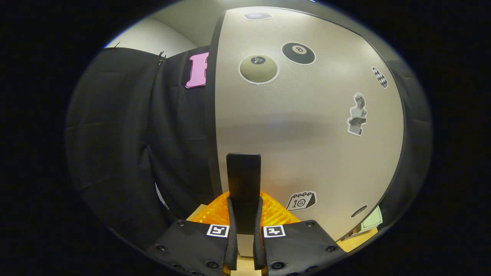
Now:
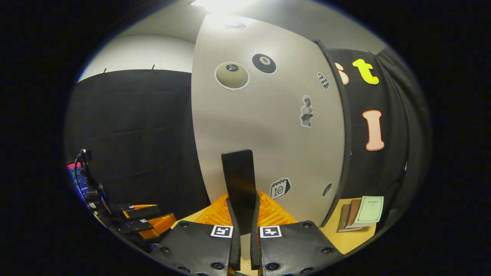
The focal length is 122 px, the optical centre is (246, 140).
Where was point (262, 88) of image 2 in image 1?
[294, 80]
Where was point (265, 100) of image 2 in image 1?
[297, 95]
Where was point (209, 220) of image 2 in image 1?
on the gripper
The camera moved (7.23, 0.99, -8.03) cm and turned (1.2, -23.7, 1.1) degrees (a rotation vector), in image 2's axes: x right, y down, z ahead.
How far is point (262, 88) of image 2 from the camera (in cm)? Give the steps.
In image 1: (294, 80)
Lens distortion: too large to triangulate
Estimated depth: about 16.6 cm
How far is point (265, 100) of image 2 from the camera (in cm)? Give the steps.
In image 1: (297, 95)
Lens distortion: too large to triangulate
Estimated depth: about 16.9 cm
